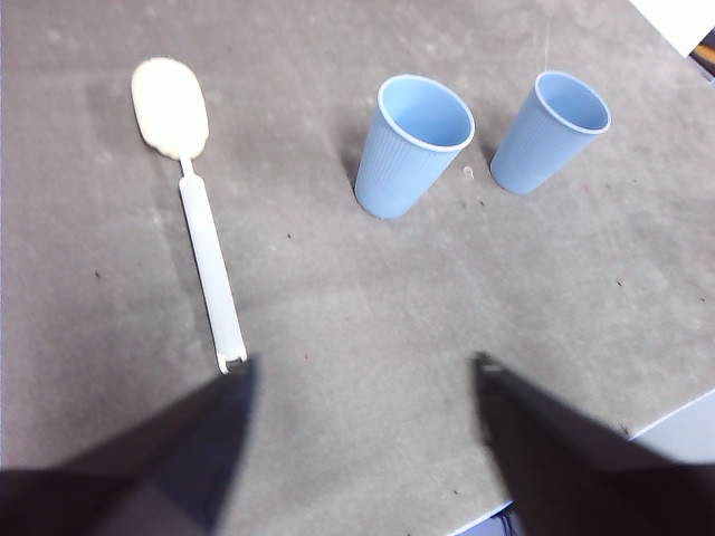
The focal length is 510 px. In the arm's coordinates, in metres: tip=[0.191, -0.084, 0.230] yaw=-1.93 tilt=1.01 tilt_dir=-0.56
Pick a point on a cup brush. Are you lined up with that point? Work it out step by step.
Cup brush: at (206, 251)
Where the gripper would land if it went straight down: (254, 521)
Offset right in the image: about -0.061 m
Offset up in the image: about 0.173 m
Image right, in the arm's axes = (cos(yaw), sin(yaw)) = (cos(-1.93), sin(-1.93)) = (-0.352, -0.936)
Image up, in the arm's axes = (-sin(yaw), cos(yaw)) = (0.936, -0.352)
Move = offset right * image right + offset up * image up = -0.061 * (-0.352, -0.936) + 0.173 * (0.936, -0.352) = (0.183, -0.004) m
New position = tip + move = (0.191, -0.084) + (0.183, -0.004) = (0.374, -0.088) m
Distance to move = sqrt(0.183^2 + (-0.004)^2) = 0.183 m
Lined up (within 0.02 m)? 0.183 >= 0.02, so no
